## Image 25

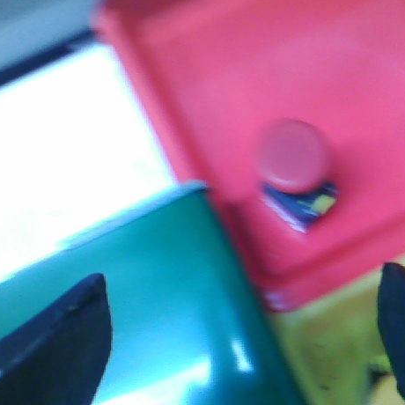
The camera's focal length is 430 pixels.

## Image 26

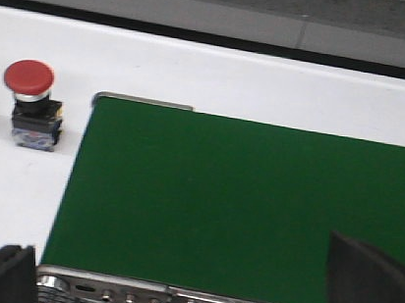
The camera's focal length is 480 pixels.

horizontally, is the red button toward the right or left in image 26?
Left
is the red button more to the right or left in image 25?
Right
